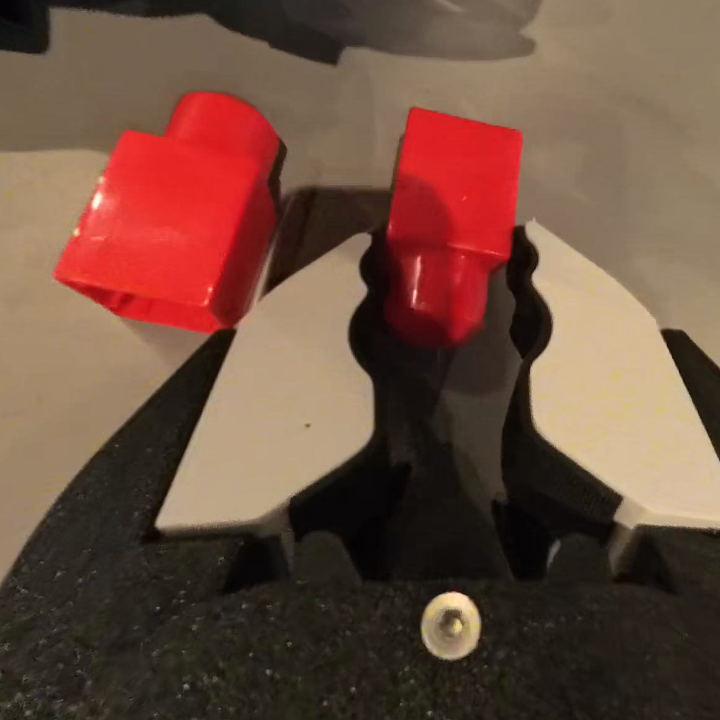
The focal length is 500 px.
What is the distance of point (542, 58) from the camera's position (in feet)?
0.527

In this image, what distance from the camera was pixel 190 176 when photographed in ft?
0.391

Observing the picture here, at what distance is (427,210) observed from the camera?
0.118m

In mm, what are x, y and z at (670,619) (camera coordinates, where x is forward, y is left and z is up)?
(48, -31, -25)

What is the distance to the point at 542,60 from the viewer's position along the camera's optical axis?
16.0 cm

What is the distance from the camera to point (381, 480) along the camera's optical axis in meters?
0.078

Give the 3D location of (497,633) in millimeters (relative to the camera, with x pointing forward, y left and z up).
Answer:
(51, -14, -25)

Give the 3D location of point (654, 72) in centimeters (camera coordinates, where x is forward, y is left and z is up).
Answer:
(16.0, -11.5, 11.2)

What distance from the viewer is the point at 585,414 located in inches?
2.82

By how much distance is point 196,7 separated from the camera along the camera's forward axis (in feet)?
0.531

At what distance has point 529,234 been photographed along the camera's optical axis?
4.31 inches

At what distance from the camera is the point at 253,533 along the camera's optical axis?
2.68 inches
